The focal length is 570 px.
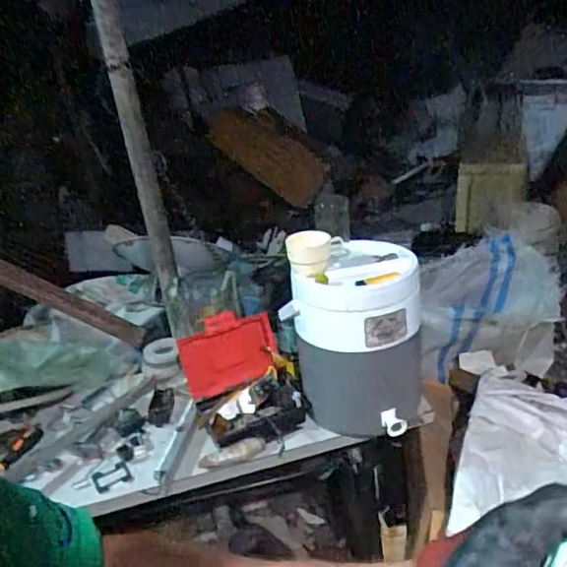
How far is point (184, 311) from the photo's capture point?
1210mm

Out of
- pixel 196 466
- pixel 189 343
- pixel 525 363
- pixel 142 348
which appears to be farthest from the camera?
pixel 525 363

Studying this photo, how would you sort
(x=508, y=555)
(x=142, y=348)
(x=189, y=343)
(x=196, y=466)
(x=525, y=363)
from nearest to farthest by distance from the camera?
(x=508, y=555) < (x=196, y=466) < (x=189, y=343) < (x=142, y=348) < (x=525, y=363)

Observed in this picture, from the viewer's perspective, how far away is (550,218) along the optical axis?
2.413 meters

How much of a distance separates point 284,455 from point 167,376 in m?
0.348

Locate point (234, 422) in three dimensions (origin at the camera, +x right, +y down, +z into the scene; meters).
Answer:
(-0.091, 0.260, 1.065)

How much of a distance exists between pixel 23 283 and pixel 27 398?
0.797ft

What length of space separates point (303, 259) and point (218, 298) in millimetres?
285

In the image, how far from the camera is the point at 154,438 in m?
1.104

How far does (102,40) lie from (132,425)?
29.51 inches

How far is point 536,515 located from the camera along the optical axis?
0.276 m

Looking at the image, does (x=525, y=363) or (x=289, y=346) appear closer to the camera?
(x=289, y=346)

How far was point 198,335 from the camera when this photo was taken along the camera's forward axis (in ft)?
3.803

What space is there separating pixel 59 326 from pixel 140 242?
1.154 feet

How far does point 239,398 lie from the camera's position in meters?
1.113

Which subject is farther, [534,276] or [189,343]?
[534,276]

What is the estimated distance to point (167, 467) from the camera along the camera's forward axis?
1.033 meters

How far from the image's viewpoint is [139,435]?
111.6 cm

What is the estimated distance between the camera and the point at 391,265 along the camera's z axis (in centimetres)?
100.4

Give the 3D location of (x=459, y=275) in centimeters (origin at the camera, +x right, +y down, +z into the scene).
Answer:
(50.8, -2.4, 164.8)

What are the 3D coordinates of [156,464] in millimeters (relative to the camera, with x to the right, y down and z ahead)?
(-235, 333, 1052)

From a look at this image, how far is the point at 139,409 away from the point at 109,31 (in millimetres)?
734
